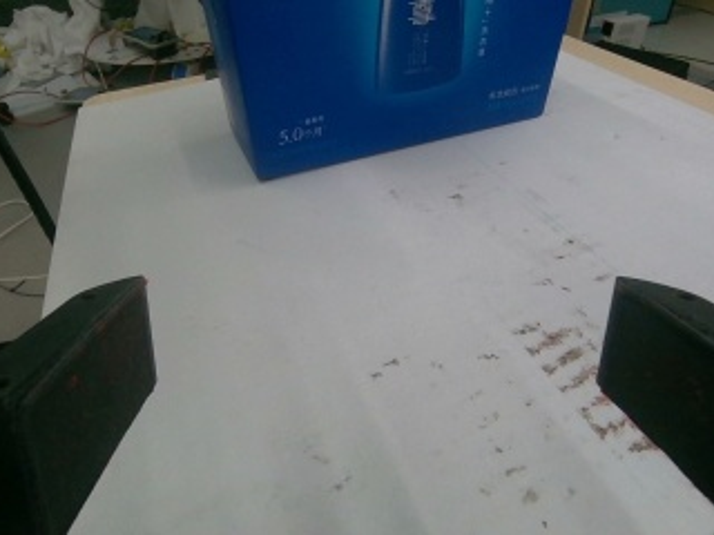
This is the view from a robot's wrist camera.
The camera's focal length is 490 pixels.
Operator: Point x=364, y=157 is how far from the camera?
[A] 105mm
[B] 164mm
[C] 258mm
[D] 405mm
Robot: C
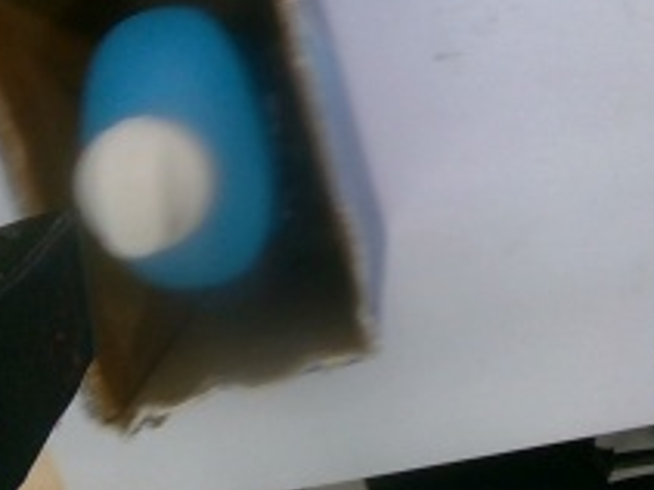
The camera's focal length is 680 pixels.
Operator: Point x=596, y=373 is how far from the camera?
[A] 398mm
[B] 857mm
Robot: A
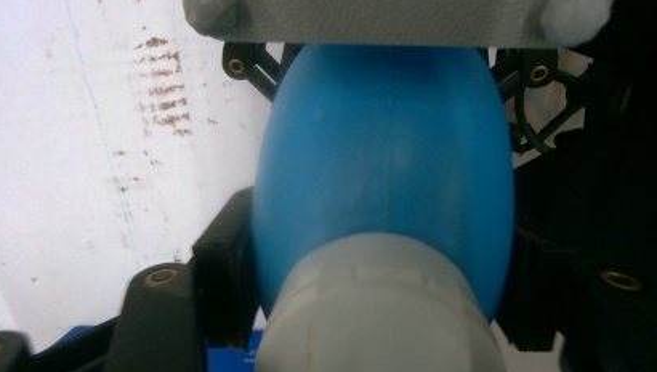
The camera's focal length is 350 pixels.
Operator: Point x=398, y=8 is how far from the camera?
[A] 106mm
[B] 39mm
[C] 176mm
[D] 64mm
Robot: D
